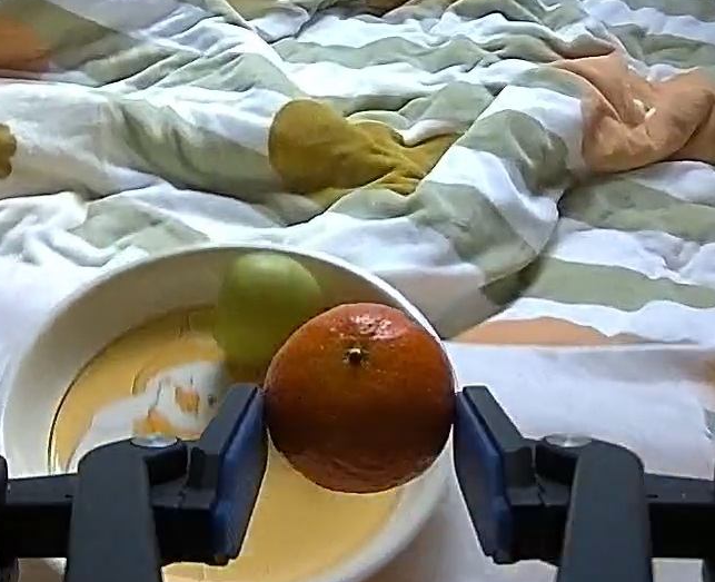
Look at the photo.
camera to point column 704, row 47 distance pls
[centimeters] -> Point column 704, row 47 sits about 98.9 centimeters away.
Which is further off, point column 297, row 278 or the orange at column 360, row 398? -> I'd go with point column 297, row 278.
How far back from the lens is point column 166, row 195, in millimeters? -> 769 millimeters, roughly.
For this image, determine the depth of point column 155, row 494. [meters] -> Estimated at 0.100 meters.
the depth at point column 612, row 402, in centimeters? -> Around 37.9 centimeters.
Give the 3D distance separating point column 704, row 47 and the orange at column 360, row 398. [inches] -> Around 40.4 inches.
